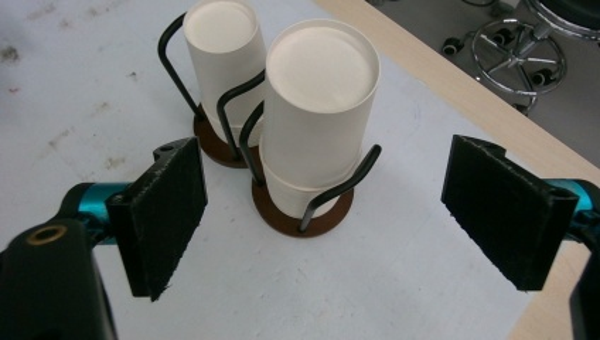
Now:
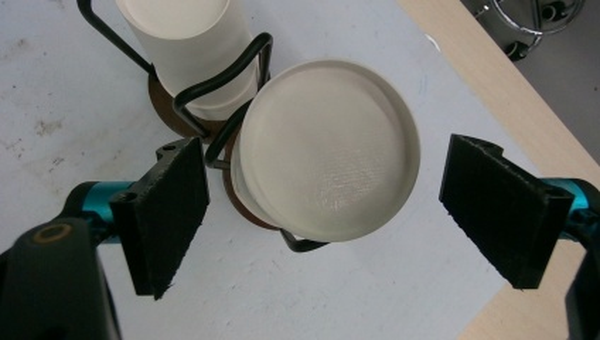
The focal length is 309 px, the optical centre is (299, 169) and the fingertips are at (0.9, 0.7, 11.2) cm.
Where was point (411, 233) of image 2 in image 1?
[427, 238]
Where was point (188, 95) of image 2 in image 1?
[226, 97]
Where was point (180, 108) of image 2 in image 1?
[220, 109]
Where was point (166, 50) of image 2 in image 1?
[211, 64]
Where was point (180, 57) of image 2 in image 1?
[220, 71]
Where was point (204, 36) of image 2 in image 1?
[239, 51]
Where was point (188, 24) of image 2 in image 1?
[229, 43]
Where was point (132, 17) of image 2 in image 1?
[191, 40]
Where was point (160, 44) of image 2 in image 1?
[207, 58]
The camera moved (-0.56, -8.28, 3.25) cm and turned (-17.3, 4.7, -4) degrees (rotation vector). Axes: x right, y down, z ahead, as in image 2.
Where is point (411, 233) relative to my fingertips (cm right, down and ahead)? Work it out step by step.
Match in image 1: (427, 238)
Lens distortion: small
Corrected for the turn = (427, 238) rotated by (17.3, -4.7, 4) degrees = (394, 150)
Disparity in y = 150 - 233 = -83 px
Pixels from centre = 150 - 169 = -19 px
Depth = (focal length * move down - pixels from centre * move ahead) / disparity = (309 * (-8.28) - (-19) * 3.25) / (-83) = (-2558.52 - (-61.75)) / (-83) = -2496.77 / (-83) = 30.1 cm
Right of the camera = (x - centre x) * depth / focal length = (411 - 299) * 30.1 / 309 = 10.9 cm
Down from the camera = (y - centre y) * depth / focal length = (233 - 169) * 30.1 / 309 = 6.2 cm
Offset = (right, down, depth) - fingertips = (10.9, 6.2, 30.1) - (0.9, 0.7, 11.2) = (10.0, 5.5, 18.9) cm
Between the fingers? no
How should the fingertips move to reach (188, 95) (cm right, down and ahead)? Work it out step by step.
Match in image 1: (226, 97)
Lens distortion: small
Corrected for the turn = (226, 97) rotated by (17.3, -4.7, 4) degrees = (196, -23)
Disparity in y = -23 - 95 = -118 px
Pixels from centre = -23 - 169 = -192 px
Depth = (focal length * move down - pixels from centre * move ahead) / disparity = (309 * (-8.28) - (-192) * 3.25) / (-118) = (-2558.52 - (-624)) / (-118) = -1934.52 / (-118) = 16.4 cm
Right of the camera = (x - centre x) * depth / focal length = (188 - 299) * 16.4 / 309 = -5.9 cm
Down from the camera = (y - centre y) * depth / focal length = (95 - 169) * 16.4 / 309 = -3.9 cm
Offset = (right, down, depth) - fingertips = (-5.9, -3.9, 16.4) - (0.9, 0.7, 11.2) = (-6.8, -4.6, 5.2) cm
Between the fingers? no
